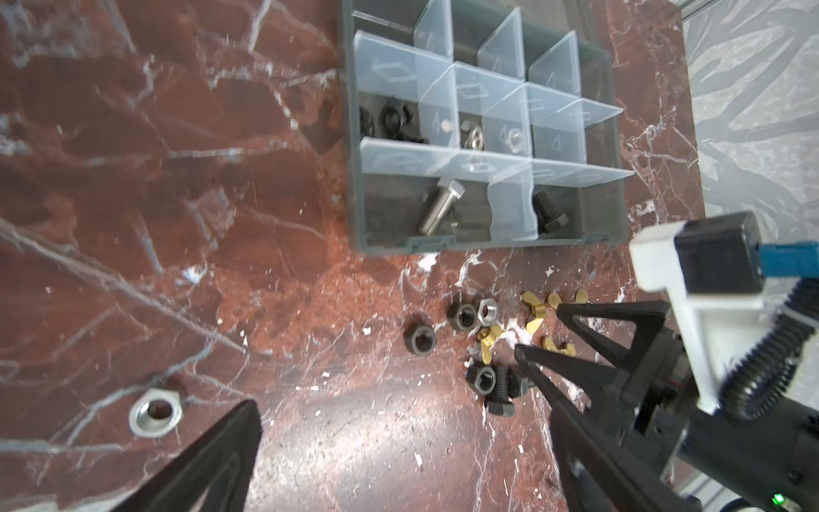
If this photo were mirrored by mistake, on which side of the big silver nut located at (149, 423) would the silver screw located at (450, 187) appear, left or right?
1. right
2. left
2

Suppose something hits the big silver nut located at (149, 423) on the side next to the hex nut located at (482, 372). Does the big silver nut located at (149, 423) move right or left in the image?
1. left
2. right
1

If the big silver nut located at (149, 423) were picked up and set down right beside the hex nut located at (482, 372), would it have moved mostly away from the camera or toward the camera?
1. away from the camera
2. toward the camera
1

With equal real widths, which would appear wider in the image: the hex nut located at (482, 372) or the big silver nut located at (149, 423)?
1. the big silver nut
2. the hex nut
1

